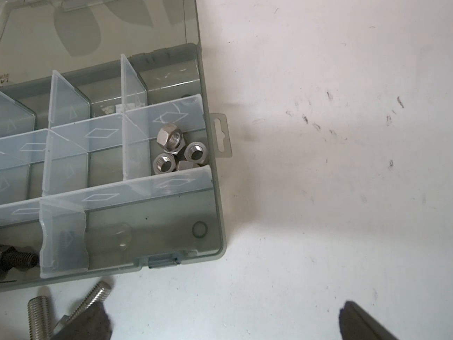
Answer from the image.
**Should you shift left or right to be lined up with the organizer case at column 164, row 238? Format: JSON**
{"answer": "left"}

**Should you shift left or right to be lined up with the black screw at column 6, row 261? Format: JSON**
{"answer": "left"}

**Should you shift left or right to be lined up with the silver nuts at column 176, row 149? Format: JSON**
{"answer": "left"}

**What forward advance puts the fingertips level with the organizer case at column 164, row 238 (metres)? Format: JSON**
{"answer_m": 0.124}

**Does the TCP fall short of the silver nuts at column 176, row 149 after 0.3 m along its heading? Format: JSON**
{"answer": false}

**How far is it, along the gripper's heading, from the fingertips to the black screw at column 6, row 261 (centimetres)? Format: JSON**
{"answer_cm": 11.4}

